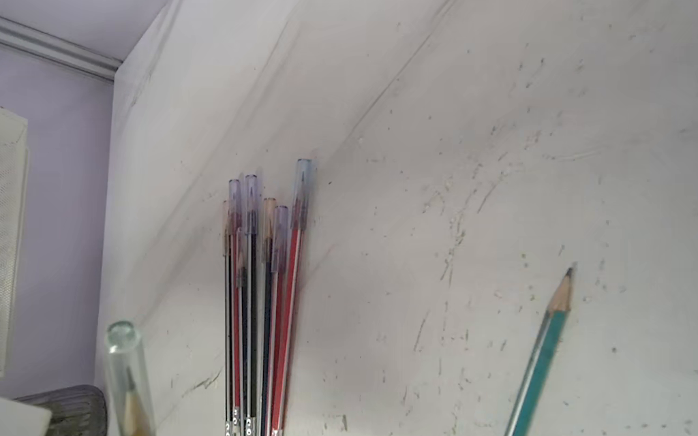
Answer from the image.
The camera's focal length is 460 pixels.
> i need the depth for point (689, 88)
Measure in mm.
187 millimeters
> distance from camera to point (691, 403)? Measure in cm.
16.8 centimeters
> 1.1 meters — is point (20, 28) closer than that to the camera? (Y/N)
Y
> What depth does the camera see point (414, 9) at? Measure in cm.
28.4 centimeters
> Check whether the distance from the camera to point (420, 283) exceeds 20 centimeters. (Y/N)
Y
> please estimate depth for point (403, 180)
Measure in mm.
269 millimeters
